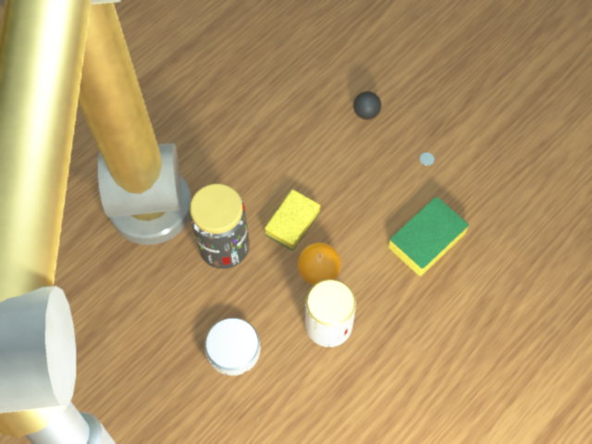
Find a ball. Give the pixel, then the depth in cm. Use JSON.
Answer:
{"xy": [367, 105], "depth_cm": 146.2}

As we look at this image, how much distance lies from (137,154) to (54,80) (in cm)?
40.1

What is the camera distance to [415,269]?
53.89 inches

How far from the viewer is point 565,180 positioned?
145.0cm

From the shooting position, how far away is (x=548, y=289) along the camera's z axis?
1366 millimetres

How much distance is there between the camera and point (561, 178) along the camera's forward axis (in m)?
1.45

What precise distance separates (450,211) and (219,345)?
0.43m

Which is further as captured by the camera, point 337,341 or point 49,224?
point 337,341

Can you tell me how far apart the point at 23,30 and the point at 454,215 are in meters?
0.80

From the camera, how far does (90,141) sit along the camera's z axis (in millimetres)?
1487

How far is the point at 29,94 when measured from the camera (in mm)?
777

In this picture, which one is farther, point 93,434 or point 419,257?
point 419,257

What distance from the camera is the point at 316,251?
1329 millimetres

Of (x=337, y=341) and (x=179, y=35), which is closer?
(x=337, y=341)

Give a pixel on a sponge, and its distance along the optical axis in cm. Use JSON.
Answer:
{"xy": [292, 219], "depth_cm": 138.9}

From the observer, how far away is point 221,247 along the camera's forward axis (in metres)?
1.30

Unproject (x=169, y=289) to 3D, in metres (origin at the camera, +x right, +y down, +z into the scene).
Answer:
(-0.204, 0.110, 1.369)

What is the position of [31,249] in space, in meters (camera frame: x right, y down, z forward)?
(-0.232, 0.024, 0.743)

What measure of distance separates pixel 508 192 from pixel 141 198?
617mm
